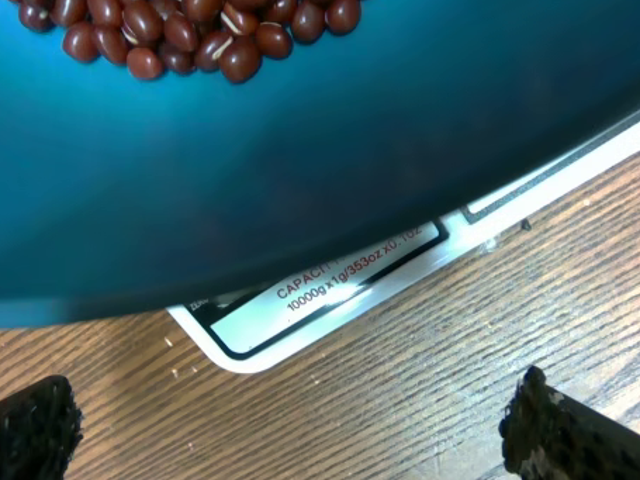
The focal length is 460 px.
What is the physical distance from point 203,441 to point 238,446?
0.040 ft

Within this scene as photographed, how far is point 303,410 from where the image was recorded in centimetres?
14.7

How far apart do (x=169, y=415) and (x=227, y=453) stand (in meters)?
0.02

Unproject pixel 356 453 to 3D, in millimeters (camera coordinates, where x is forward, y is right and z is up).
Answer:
(149, 12, -70)

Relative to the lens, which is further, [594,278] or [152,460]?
[152,460]

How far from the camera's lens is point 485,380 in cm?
14.0

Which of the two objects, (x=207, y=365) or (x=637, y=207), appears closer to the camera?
(x=637, y=207)

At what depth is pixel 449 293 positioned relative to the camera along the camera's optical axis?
0.14 metres

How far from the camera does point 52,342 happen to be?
14.9 centimetres

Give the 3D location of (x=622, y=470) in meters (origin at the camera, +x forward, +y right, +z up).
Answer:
(0.068, 0.044, -0.034)

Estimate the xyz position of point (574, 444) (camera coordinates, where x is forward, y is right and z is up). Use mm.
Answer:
(79, 43, -35)

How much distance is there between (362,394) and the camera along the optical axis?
0.473ft

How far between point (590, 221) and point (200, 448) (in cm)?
14.0

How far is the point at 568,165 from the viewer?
0.11 meters

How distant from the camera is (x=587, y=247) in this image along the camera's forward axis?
5.07 inches

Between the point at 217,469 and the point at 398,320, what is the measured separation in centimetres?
8.2

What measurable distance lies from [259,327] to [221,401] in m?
0.04

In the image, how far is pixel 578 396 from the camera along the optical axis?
5.46 inches

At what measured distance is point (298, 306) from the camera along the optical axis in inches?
4.80

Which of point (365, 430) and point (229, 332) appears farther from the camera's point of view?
point (365, 430)

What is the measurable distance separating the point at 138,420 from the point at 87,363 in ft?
0.08
